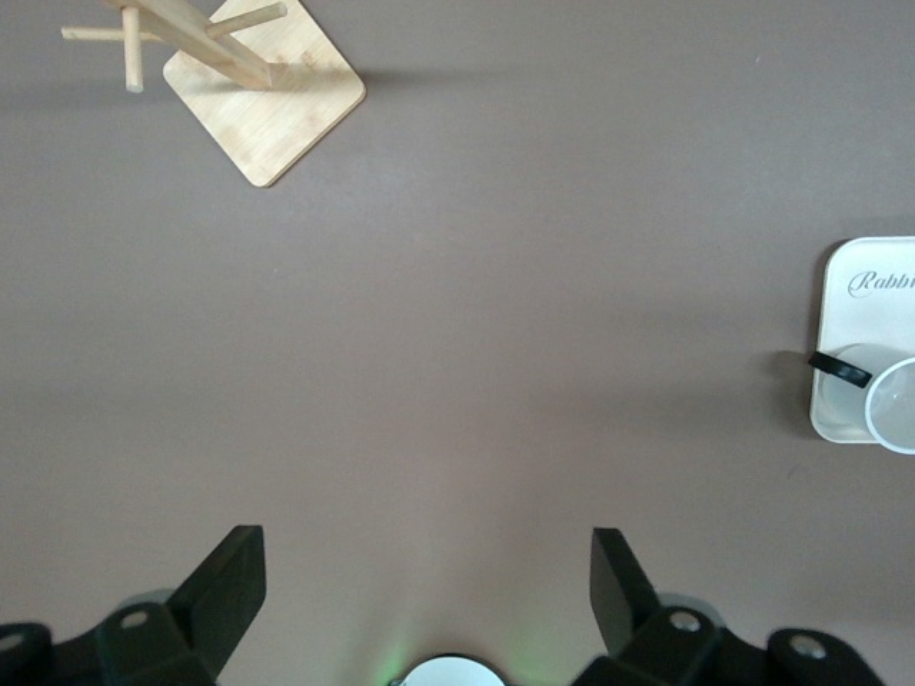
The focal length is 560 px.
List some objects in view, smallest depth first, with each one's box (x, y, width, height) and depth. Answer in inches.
1. white mug: [809, 343, 106, 111]; 20.2 in
2. wooden mug rack: [61, 0, 304, 187]; 22.3 in
3. white tray: [811, 237, 104, 206]; 22.7 in

